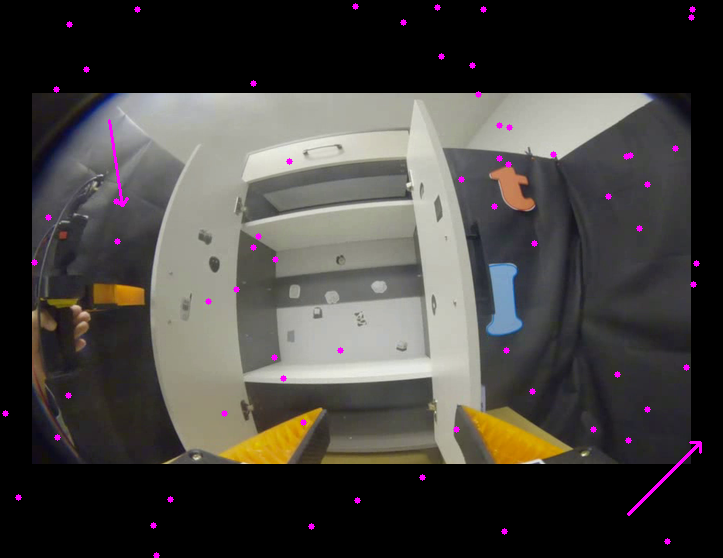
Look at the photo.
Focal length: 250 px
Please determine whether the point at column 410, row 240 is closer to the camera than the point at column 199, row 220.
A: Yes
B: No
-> B
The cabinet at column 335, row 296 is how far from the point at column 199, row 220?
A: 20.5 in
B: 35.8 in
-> A
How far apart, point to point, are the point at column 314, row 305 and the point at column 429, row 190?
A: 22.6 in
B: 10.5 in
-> A
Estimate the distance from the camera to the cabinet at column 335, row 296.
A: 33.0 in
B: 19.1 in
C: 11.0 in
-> A
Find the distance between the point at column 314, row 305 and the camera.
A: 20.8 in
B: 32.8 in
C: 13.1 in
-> B
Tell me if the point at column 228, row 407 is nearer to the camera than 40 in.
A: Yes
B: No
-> A
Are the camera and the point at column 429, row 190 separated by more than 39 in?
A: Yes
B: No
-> B
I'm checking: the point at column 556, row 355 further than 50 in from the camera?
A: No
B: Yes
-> A
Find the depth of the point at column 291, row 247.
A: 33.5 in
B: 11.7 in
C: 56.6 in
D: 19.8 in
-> A
